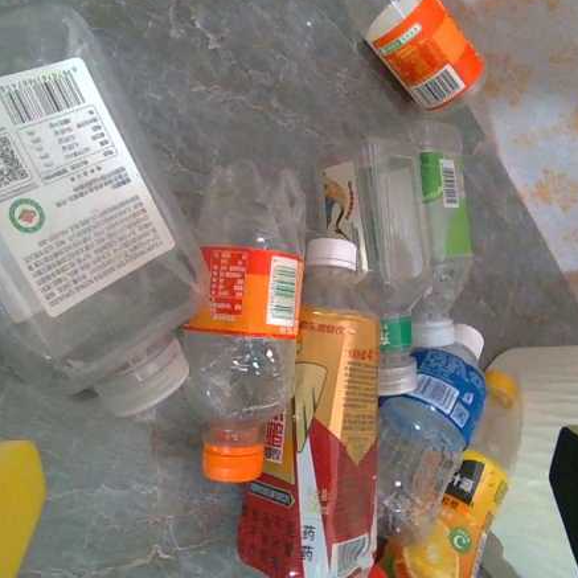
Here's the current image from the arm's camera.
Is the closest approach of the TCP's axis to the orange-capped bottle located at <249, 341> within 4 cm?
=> no
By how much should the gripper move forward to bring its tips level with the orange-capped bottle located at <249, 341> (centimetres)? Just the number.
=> 13.4
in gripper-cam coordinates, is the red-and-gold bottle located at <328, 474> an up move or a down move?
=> down
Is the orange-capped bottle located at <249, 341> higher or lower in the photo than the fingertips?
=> higher
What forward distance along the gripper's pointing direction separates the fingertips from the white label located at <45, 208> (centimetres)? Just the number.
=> 11.0
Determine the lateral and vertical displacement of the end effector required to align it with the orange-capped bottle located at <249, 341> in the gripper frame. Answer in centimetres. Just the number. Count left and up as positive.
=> [2.2, -6.8]
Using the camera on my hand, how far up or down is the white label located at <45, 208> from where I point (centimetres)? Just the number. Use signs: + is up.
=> 0.7
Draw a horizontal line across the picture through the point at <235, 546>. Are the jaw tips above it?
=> yes
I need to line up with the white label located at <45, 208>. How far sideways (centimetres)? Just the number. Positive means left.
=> 9.2
